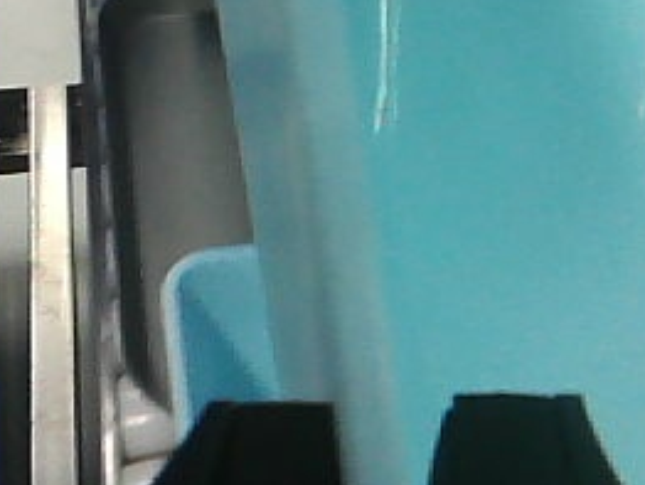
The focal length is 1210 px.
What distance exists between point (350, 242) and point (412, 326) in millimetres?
102

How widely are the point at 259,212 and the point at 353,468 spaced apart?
7.8 cm

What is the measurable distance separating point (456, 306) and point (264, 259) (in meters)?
0.040

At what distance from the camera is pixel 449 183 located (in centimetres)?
20.4

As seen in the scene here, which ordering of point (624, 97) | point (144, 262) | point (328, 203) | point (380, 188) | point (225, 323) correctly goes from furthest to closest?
point (144, 262) → point (225, 323) → point (380, 188) → point (624, 97) → point (328, 203)

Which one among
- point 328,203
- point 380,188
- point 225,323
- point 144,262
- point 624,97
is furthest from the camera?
point 144,262

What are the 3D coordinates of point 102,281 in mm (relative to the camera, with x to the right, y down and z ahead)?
(-85, 15, 477)

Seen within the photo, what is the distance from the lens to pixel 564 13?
19.4cm

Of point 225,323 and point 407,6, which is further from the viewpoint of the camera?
point 225,323

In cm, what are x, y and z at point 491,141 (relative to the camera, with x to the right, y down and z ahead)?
(2.8, -1.7, 19.7)

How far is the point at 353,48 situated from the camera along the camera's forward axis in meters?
0.228

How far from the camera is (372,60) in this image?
8.65 inches

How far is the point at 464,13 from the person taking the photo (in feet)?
0.652

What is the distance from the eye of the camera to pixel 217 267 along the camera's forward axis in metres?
0.299

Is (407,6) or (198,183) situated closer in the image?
(407,6)

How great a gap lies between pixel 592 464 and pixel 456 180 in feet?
0.354

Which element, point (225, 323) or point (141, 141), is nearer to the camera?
point (225, 323)

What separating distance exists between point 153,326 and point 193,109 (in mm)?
129

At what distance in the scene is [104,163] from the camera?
19.96 inches

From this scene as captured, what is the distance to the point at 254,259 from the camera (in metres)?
0.294

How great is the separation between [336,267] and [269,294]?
5.9cm

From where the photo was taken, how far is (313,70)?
0.124m

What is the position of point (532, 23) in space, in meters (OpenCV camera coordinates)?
(0.034, -0.036, 0.194)
